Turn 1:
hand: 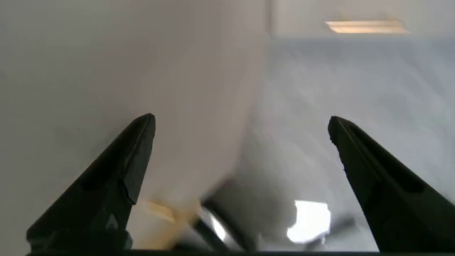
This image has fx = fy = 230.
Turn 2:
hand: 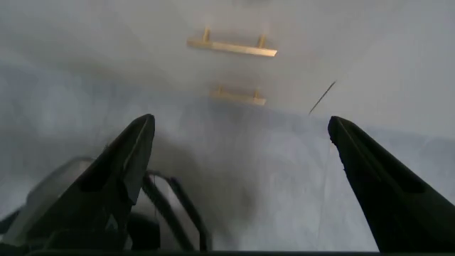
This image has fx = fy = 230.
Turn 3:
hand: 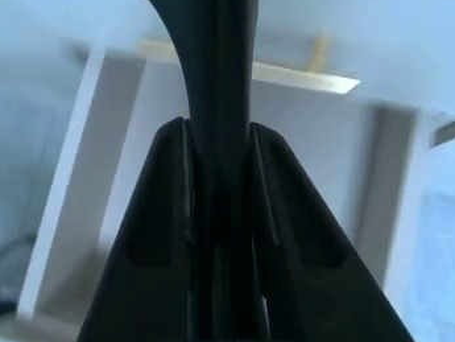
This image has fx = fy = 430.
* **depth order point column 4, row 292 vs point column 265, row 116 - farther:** point column 4, row 292
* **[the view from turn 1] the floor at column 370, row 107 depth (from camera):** 0.67 m
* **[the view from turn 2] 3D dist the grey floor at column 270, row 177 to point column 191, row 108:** 0.32 m
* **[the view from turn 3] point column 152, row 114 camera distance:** 0.52 m
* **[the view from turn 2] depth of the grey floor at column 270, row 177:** 0.70 m
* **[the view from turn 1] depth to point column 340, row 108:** 0.69 m
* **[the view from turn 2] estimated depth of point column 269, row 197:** 0.69 m
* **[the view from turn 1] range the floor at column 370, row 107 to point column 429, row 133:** 0.17 m
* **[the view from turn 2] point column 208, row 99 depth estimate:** 0.73 m
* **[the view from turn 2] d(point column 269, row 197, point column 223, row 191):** 0.14 m
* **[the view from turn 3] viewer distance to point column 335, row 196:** 0.50 m
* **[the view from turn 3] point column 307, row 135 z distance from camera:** 0.51 m
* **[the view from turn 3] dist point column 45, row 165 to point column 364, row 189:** 0.66 m
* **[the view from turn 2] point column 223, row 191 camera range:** 0.71 m
